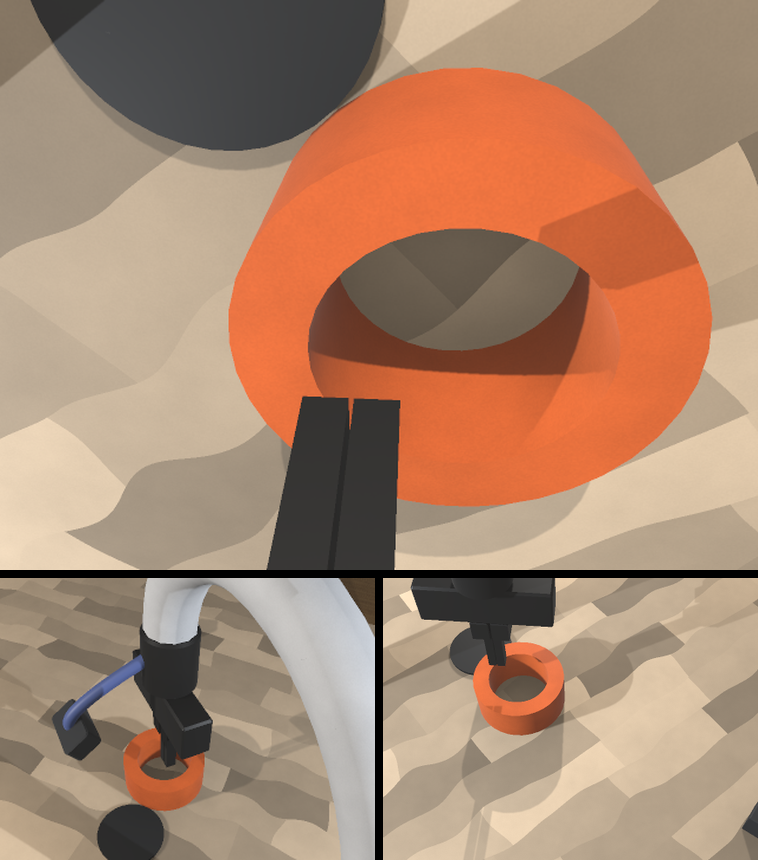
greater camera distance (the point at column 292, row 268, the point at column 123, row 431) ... The point at column 123, row 431.
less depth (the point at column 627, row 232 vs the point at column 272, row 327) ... The point at column 627, row 232.
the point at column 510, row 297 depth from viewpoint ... 19.8 cm.
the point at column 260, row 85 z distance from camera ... 16.1 cm.
